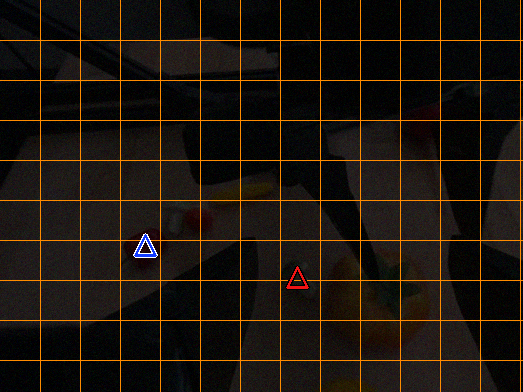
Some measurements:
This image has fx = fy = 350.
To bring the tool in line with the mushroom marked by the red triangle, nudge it left.
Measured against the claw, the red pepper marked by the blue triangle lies left.
